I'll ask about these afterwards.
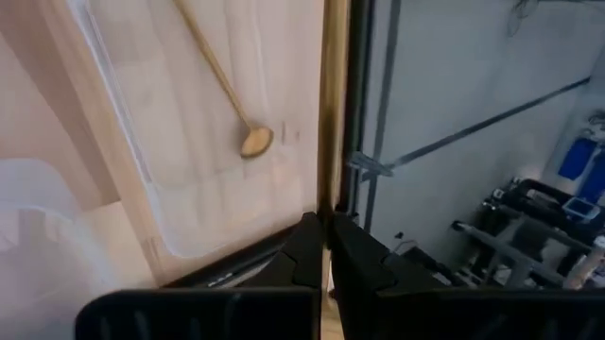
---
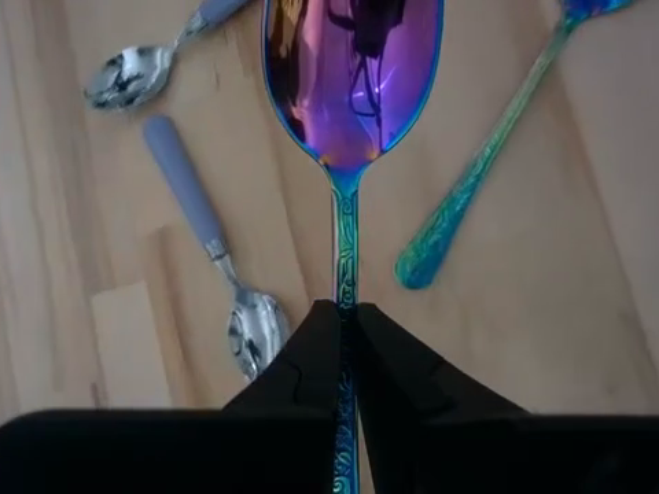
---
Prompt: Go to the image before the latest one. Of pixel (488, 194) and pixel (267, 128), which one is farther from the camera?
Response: pixel (488, 194)

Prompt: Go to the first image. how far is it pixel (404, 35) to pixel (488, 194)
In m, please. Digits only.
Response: 2.48

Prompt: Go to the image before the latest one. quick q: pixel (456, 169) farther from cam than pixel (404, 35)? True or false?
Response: true

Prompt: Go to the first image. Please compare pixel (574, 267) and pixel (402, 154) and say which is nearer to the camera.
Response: pixel (402, 154)

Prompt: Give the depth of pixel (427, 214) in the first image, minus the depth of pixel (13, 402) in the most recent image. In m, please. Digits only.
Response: 2.36

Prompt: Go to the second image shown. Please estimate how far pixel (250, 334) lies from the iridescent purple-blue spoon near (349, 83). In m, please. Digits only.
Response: 0.14

